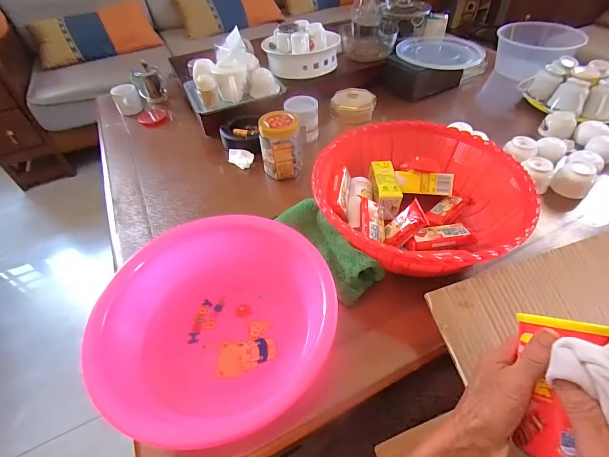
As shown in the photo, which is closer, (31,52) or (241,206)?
(241,206)

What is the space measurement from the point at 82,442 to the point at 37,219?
1.145m

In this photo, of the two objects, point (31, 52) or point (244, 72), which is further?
point (31, 52)

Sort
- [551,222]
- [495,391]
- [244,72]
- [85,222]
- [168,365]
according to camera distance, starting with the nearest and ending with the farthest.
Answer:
[495,391] < [168,365] < [551,222] < [244,72] < [85,222]

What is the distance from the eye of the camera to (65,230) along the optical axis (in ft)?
5.313

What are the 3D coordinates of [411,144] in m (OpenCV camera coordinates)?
(0.225, -0.177, 0.684)

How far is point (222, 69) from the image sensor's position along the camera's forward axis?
83.9 cm

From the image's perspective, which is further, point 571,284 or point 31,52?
point 31,52

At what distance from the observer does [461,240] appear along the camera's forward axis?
52.9 cm

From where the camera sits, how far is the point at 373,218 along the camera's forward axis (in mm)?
549

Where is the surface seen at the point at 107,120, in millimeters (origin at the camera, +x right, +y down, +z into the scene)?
(-604, -332, 1001)

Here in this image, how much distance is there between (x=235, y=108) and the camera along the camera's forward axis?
87.6cm

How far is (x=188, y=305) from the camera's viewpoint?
0.509m

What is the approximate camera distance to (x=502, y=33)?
3.468 ft

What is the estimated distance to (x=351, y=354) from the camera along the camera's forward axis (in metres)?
0.492

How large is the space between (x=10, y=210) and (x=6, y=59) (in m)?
0.651

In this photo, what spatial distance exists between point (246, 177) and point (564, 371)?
66.8 centimetres

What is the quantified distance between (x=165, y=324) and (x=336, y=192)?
1.158 ft

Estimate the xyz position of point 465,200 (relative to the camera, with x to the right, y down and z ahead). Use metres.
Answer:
(0.317, -0.056, 0.643)

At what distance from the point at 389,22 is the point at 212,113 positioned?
2.148 ft

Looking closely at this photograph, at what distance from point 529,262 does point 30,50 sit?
236.3cm

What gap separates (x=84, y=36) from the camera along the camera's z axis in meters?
1.630

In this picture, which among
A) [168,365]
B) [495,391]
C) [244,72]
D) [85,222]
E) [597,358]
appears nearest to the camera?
[597,358]
